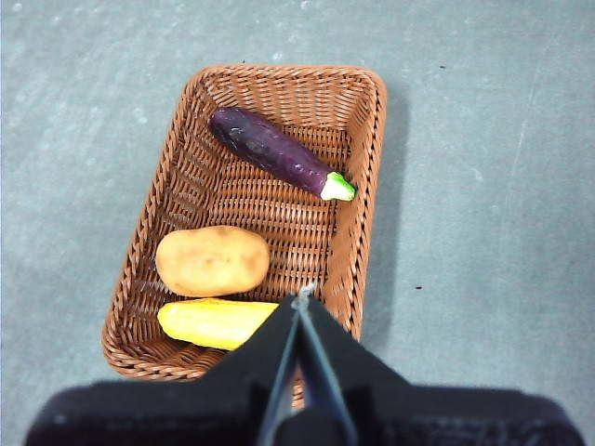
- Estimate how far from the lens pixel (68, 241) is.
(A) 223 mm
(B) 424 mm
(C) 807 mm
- B
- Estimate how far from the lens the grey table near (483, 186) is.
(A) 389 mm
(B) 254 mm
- A
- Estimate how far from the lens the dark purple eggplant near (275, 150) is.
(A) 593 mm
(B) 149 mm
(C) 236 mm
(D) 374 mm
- D
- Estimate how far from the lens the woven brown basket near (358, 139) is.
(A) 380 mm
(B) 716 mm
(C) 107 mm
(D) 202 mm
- A
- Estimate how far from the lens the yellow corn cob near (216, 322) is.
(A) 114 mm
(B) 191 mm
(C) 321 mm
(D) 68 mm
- C
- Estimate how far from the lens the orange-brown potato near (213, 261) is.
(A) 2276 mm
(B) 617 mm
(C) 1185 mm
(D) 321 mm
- D
